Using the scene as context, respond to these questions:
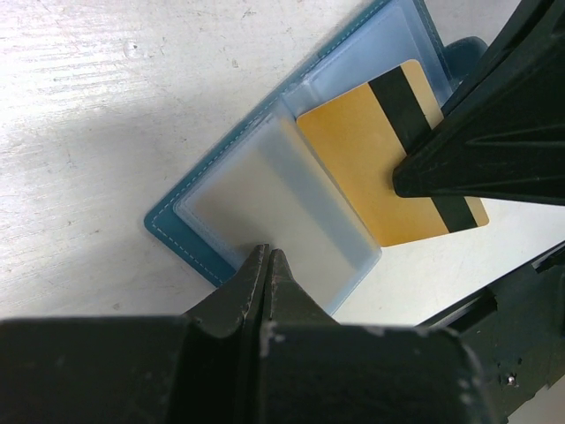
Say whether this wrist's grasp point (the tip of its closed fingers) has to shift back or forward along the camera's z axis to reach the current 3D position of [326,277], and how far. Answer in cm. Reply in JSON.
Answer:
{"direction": "forward", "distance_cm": 2.7}

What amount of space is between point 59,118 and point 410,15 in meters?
0.16

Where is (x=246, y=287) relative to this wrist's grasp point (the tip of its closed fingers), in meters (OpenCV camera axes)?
(-0.005, 0.003, -0.052)

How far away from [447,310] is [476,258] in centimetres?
4.2

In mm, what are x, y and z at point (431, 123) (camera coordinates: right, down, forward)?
(58, -35, 132)

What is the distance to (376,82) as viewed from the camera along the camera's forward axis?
0.13 meters

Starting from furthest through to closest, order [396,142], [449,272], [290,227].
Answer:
[449,272] > [290,227] > [396,142]

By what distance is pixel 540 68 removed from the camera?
98 millimetres

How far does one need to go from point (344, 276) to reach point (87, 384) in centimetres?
16.0

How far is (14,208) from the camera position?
4.54 inches

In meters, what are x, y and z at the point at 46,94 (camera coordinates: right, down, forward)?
(-0.077, -0.040, 0.112)

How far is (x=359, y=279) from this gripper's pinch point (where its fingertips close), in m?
0.06

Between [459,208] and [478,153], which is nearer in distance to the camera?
[478,153]

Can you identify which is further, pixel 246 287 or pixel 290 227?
pixel 290 227

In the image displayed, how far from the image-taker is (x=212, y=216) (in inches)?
5.79

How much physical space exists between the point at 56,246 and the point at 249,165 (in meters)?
0.08

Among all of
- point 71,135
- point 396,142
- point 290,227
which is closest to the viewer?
point 71,135

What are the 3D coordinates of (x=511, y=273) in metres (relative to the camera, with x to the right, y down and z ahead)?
(0.187, 0.047, 0.279)

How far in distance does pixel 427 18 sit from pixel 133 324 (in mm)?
194

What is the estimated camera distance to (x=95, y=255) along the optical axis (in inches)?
5.13

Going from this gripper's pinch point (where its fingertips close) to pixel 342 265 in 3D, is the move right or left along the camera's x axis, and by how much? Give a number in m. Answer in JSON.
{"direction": "right", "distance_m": 0.037}

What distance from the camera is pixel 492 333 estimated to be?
0.910 feet

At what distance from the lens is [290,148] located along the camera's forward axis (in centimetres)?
15.3

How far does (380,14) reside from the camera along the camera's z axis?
6.20 inches

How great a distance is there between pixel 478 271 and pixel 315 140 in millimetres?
173

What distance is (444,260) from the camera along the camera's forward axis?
22.6cm
